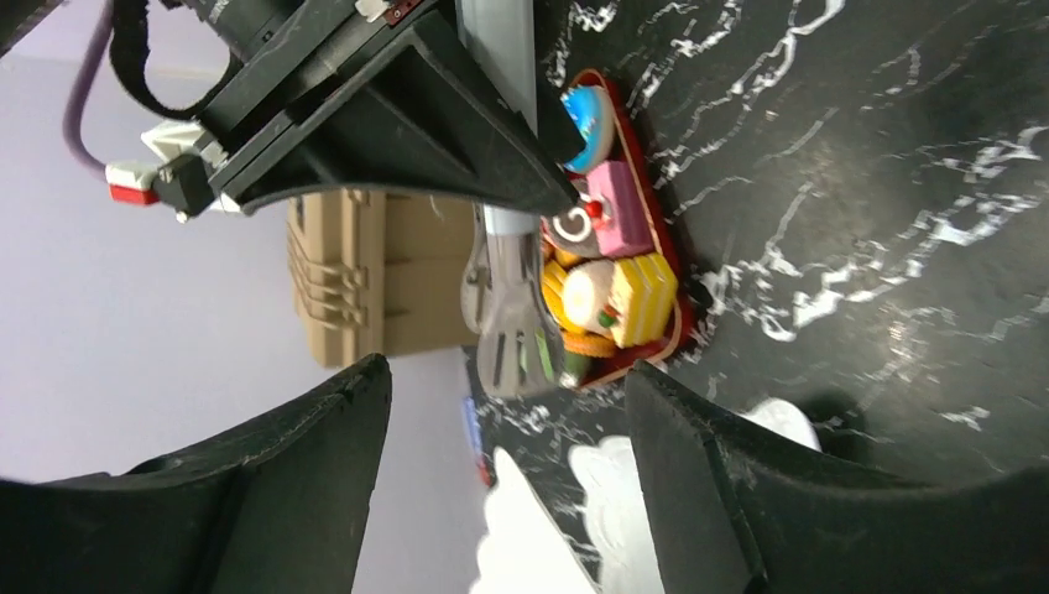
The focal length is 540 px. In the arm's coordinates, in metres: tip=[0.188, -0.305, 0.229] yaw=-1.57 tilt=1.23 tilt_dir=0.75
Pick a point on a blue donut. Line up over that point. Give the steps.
Blue donut: at (588, 102)
Spot straight below the gripper: (914, 315)
Offset right in the image ~ -0.222 m
Offset up in the image ~ 0.140 m
Image right, in the arm's axes = (cos(yaw), sin(yaw)) = (cos(-1.57), sin(-1.57)) = (0.001, -1.000)
Image up, in the arm's axes = (-sin(yaw), cos(yaw)) = (1.000, 0.001)
Move = offset right * image right + offset up * image up = -0.222 * (0.001, -1.000) + 0.140 * (1.000, 0.001) = (0.140, 0.222) m
Goal = tip + move = (0.188, -0.305) + (0.140, 0.222) = (0.328, -0.083) m
Distance to move = sqrt(0.140**2 + 0.222**2) = 0.262 m
Lined up before the move (within 0.02 m)? 0.262 >= 0.02, so no
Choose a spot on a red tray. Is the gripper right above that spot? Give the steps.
Red tray: at (610, 370)
Spot straight below the gripper: (914, 315)
Offset right in the image ~ -0.214 m
Offset up in the image ~ -0.072 m
Image right, in the arm's axes = (cos(yaw), sin(yaw)) = (cos(-1.57), sin(-1.57)) = (0.001, -1.000)
Image up, in the arm's axes = (-sin(yaw), cos(yaw)) = (1.000, 0.001)
Move = offset right * image right + offset up * image up = -0.214 * (0.001, -1.000) + (-0.072) * (1.000, 0.001) = (-0.072, 0.214) m
Goal = tip + move = (0.188, -0.305) + (-0.072, 0.214) = (0.116, -0.091) m
Distance to move = sqrt((-0.072)**2 + 0.214**2) = 0.226 m
Lined up (within 0.02 m)? 0.226 >= 0.02, so no
